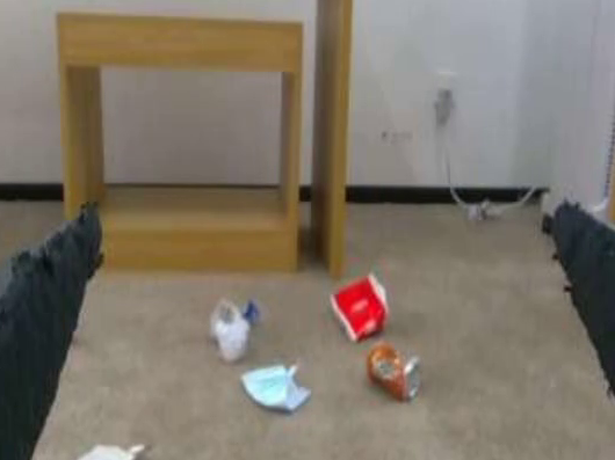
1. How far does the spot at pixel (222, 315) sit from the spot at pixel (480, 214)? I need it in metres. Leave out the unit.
1.172
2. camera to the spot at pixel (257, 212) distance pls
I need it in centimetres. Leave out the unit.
152.0
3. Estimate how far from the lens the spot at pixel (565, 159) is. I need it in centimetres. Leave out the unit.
172.2
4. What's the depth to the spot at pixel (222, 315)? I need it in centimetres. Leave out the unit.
108.5
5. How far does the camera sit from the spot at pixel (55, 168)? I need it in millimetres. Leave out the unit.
1860
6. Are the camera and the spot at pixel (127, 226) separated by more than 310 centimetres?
no
